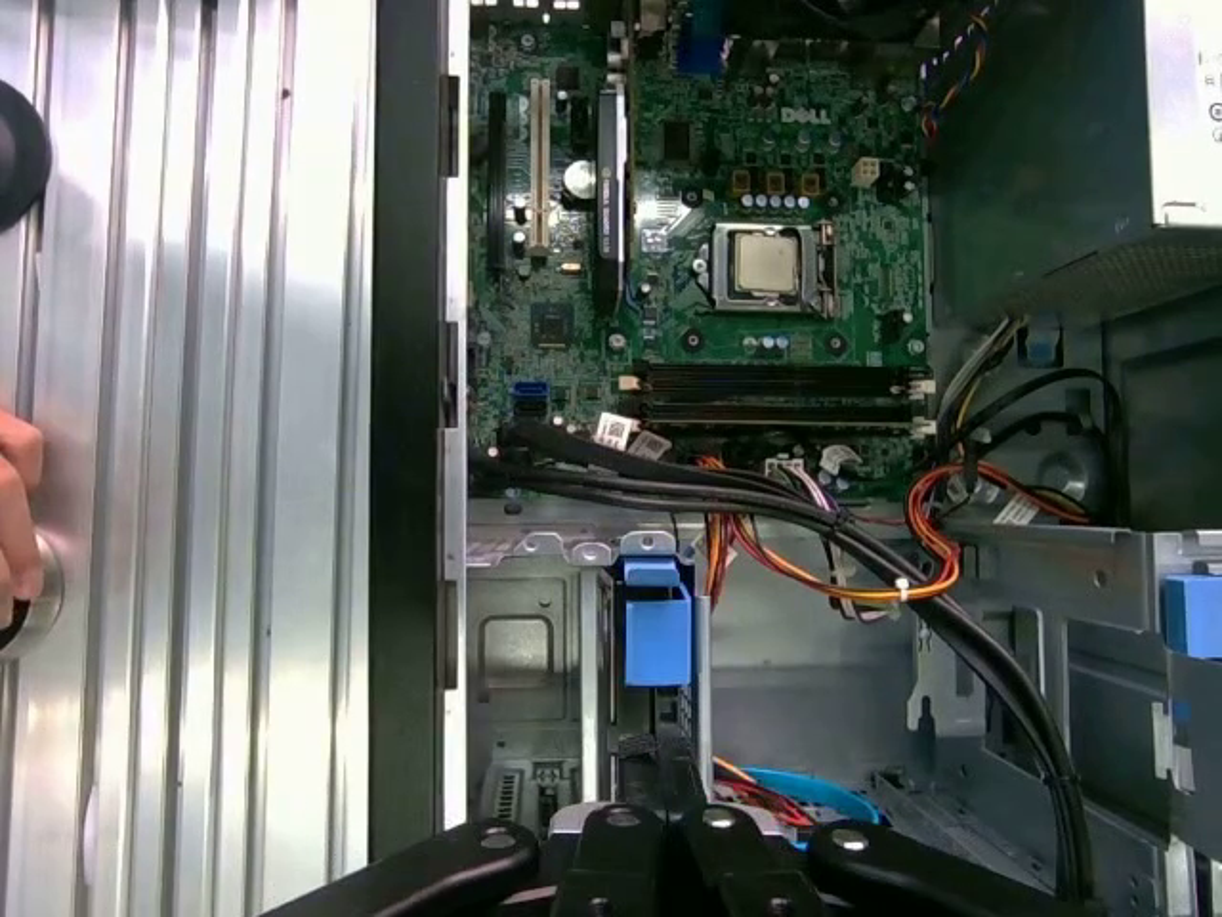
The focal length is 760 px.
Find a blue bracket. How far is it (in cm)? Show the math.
Position in the image: (659, 610)
Edge pixels: (658, 558), (658, 686)
Span in pixels = 686 - 558 = 128 px
True span ≈ 4.0 cm
Depth = focal length * true span / span in pixels = 760 * 4.0 / 128 = 23.8 cm
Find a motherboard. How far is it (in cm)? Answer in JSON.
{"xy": [697, 209], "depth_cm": 38.8}
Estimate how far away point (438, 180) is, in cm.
22.1
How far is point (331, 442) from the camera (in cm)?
38.4
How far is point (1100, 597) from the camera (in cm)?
27.2
